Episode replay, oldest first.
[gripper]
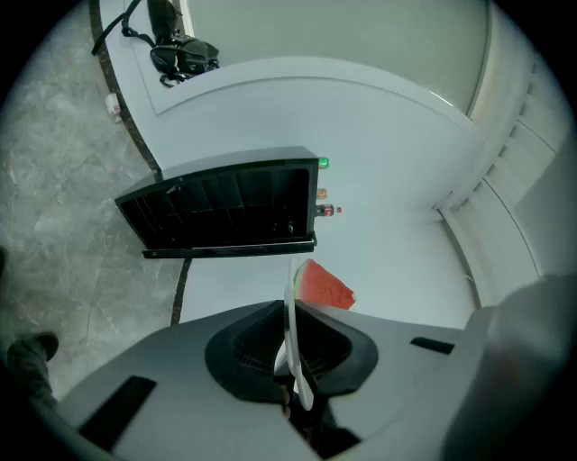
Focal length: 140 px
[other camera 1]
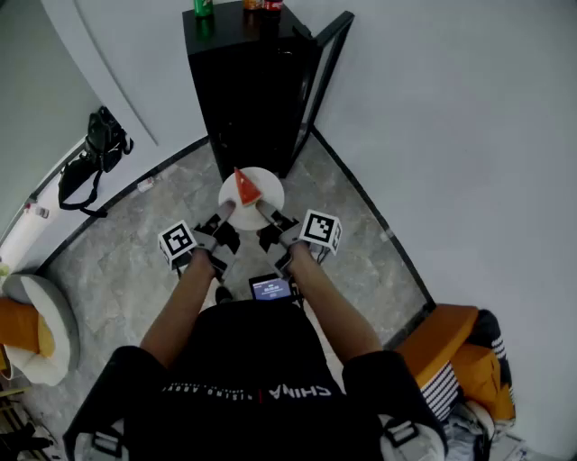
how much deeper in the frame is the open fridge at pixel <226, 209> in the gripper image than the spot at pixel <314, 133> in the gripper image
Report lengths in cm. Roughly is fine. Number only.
23
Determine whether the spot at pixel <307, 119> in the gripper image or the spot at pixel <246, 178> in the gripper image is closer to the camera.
spot at pixel <307, 119> in the gripper image
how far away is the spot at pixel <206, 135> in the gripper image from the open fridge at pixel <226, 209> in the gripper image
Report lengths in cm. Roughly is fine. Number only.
46
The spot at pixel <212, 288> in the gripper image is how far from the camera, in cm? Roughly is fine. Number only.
89
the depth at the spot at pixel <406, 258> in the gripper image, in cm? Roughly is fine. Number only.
84
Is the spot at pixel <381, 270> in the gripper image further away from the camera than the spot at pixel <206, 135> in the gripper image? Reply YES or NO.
YES
